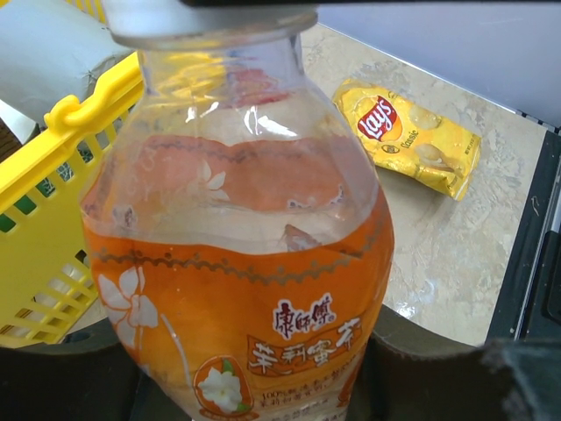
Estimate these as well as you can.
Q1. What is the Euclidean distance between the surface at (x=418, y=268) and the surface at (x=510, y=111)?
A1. 36.6 cm

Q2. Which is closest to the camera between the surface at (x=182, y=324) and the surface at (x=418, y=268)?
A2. The surface at (x=182, y=324)

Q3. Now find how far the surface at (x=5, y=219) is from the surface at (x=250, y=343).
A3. 22.1 cm

